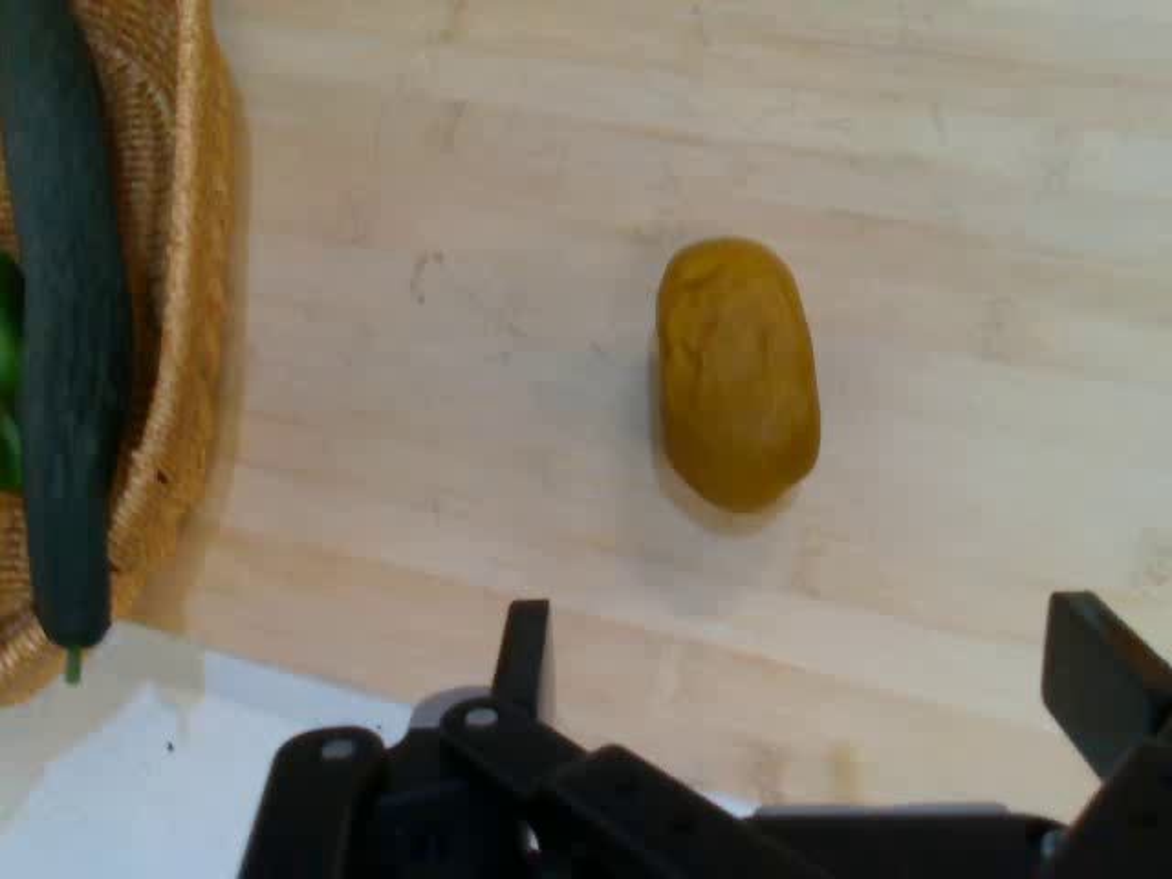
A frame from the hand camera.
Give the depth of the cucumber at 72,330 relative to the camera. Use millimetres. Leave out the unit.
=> 388
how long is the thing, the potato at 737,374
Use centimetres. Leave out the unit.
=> 9.3
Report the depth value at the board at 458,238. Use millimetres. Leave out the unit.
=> 458
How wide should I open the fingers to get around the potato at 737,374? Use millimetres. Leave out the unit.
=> 51
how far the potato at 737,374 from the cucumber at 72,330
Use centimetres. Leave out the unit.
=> 23.0
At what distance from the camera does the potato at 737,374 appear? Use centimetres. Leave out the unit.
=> 35.1
